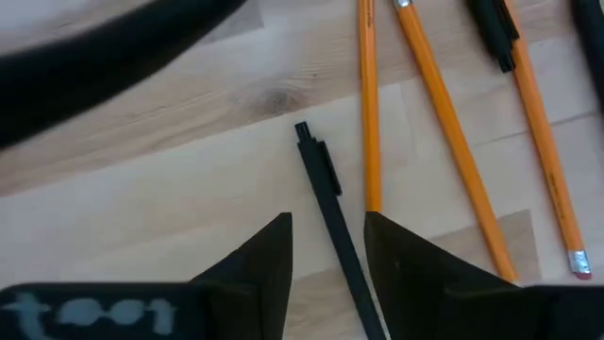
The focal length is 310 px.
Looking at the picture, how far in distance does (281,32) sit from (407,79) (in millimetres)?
69

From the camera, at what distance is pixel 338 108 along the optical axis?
0.16 m

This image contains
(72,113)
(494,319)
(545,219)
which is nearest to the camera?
(494,319)

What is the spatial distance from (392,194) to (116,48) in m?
0.16

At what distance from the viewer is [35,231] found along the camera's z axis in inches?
6.32

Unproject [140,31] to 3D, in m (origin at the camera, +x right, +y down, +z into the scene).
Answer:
(-0.080, -0.069, 0.148)

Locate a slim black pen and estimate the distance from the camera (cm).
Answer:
[330, 208], 16.3 cm

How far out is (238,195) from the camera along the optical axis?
0.537 ft

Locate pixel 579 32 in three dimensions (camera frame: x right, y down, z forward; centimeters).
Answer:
(14.6, -7.4, 16.0)

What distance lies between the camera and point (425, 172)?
167 millimetres

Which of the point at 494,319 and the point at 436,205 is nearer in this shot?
the point at 494,319

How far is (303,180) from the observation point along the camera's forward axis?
0.16 metres

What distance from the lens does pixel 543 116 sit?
163 millimetres

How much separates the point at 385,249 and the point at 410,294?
0.01m

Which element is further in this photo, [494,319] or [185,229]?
[185,229]

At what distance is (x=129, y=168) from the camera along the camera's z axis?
0.16m

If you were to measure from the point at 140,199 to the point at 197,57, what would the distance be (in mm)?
80

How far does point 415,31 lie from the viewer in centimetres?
15.2
